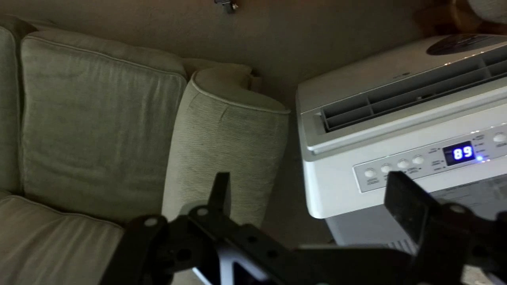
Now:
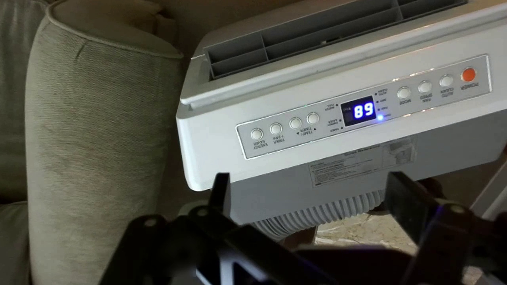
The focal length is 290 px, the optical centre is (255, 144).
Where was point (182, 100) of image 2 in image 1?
[308, 147]
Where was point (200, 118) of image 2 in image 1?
[324, 160]
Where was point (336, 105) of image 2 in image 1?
[438, 149]
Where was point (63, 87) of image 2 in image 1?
[209, 139]
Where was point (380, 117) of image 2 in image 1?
[479, 158]
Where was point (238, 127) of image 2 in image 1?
[355, 167]
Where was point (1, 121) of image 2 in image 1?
[138, 164]
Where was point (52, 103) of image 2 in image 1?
[199, 151]
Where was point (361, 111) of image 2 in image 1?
[460, 153]
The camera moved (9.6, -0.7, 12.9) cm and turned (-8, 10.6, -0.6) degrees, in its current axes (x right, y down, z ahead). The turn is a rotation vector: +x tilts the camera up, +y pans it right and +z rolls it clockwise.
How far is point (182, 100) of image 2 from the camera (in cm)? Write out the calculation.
In image 1: (308, 147)
Lens distortion: small
With the camera's turn undone = (308, 147) rotated by (8, -10.6, 0.6) degrees = (254, 107)
Shift in x = 254 - 182 = 72 px
Pixels from centre = 254 - 255 = -1 px
Depth = (focal length * move right - pixels from centre * move ahead) / shift = (290 * 9.6 - (-1) * 12.9) / 72 = (2784 - (-12.9)) / 72 = 2796.9 / 72 = 38.8 cm
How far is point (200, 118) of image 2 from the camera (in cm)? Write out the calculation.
In image 1: (324, 160)
Lens distortion: small
With the camera's turn undone = (324, 160) rotated by (8, -10.6, 0.6) degrees = (269, 120)
Shift in x = 269 - 200 = 69 px
Pixels from centre = 269 - 255 = 14 px
Depth = (focal length * move right - pixels from centre * move ahead) / shift = (290 * 9.6 - 14 * 12.9) / 69 = (2784 - 180.6) / 69 = 2603.4 / 69 = 37.7 cm
